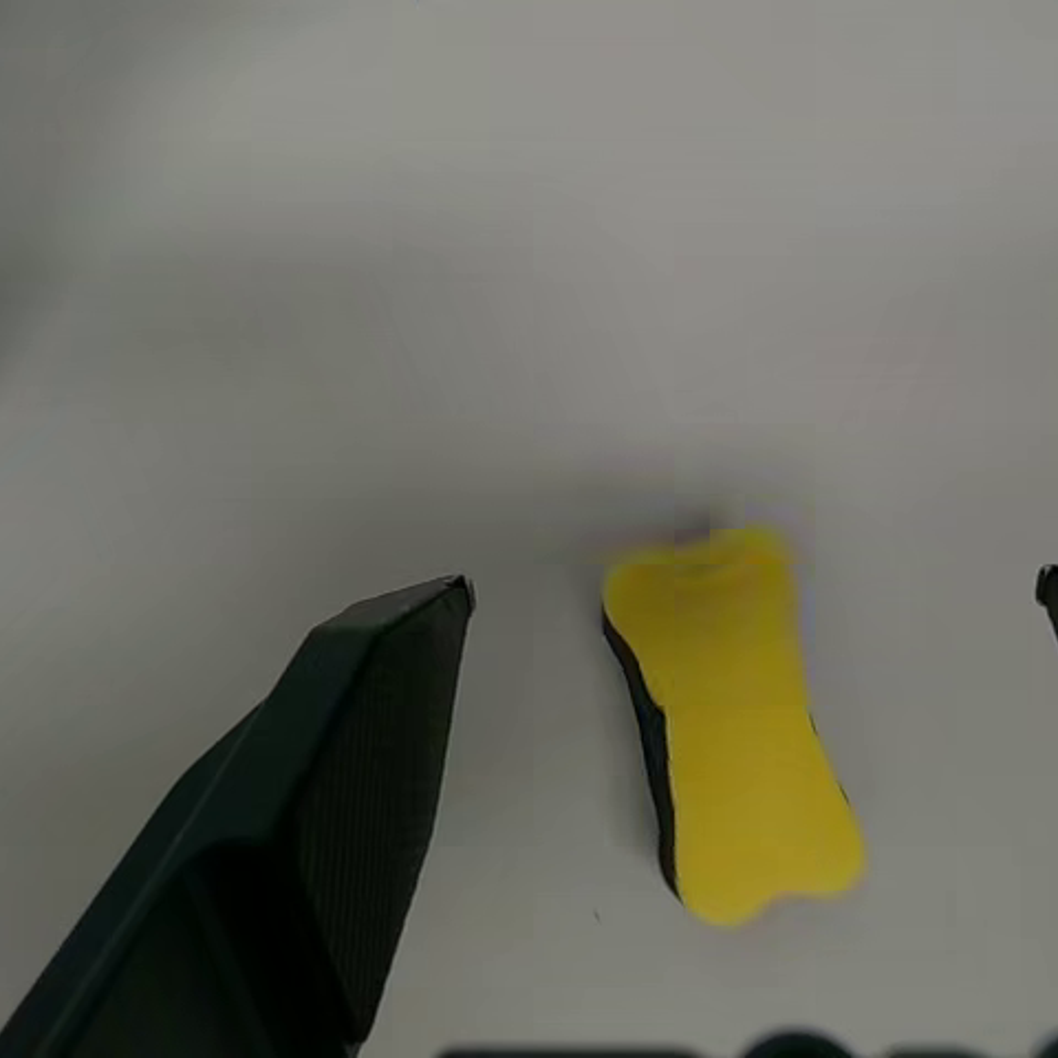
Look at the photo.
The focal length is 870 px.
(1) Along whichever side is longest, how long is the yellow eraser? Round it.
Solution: I'd say 3 inches.
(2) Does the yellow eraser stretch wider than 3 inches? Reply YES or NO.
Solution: NO.
